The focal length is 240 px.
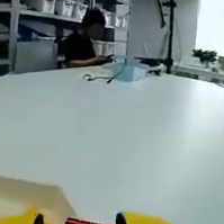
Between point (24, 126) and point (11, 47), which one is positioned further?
point (11, 47)

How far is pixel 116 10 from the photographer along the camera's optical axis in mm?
4431

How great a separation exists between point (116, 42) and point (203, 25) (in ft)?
7.296

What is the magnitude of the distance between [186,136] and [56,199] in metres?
0.385

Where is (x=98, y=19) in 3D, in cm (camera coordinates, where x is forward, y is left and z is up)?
(217.8, 11.3, 89.1)

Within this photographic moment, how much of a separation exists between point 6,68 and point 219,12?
4.748 meters

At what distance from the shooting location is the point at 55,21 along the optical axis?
3.167m

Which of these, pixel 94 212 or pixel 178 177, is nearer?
pixel 94 212

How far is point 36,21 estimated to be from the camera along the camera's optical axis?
313.1 centimetres

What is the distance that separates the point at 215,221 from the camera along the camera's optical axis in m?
0.259

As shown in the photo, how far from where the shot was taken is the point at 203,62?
3.550m

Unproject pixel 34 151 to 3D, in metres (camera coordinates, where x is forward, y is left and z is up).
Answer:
(0.389, 0.132, -0.068)

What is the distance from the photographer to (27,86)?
0.905 metres

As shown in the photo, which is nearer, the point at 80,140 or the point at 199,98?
the point at 80,140

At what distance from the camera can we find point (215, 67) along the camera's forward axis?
320.0cm

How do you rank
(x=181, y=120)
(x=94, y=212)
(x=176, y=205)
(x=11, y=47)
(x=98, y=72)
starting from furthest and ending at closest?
1. (x=11, y=47)
2. (x=98, y=72)
3. (x=181, y=120)
4. (x=176, y=205)
5. (x=94, y=212)

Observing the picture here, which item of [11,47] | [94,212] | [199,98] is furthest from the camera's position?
[11,47]

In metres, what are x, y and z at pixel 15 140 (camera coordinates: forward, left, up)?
(0.419, 0.181, -0.054)

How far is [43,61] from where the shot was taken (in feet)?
8.160

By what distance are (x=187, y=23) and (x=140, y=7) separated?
3.883 ft

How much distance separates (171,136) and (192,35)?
17.434 ft

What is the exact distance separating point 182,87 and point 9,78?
901 millimetres

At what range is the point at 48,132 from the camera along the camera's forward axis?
480mm
